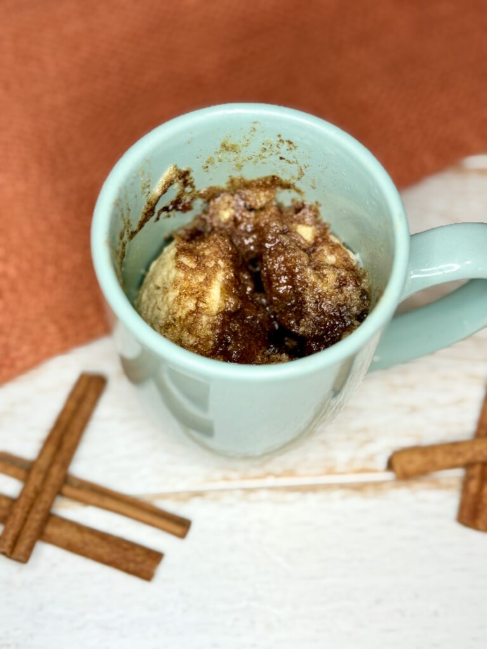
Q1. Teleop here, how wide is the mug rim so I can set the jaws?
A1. Approximately 3.4 inches.

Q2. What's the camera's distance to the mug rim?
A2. Roughly 12.1 inches.

